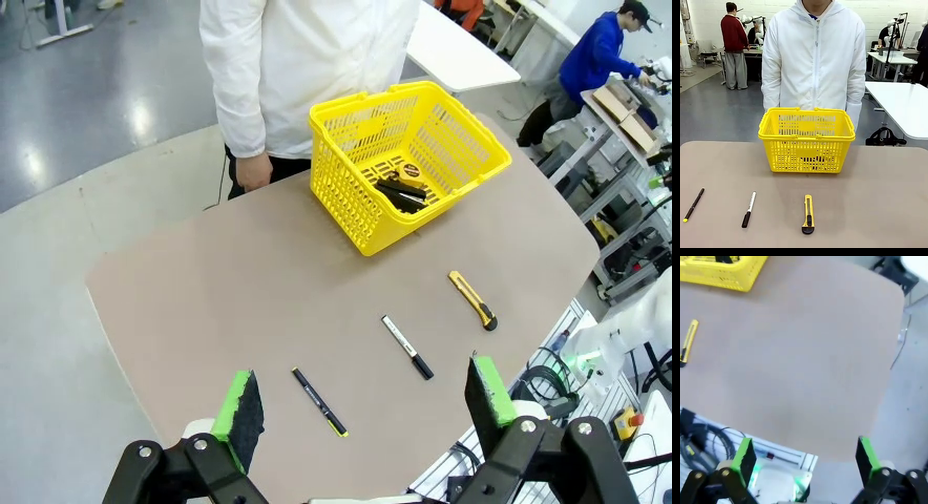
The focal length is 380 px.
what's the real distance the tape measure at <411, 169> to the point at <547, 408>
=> 665 millimeters
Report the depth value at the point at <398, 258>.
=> 735 millimeters
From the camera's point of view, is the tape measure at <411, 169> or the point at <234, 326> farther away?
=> the tape measure at <411, 169>
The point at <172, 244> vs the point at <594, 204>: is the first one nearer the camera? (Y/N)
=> Y
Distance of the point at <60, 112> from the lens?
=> 1712 millimeters
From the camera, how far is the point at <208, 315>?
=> 585 millimeters
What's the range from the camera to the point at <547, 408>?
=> 776 millimeters
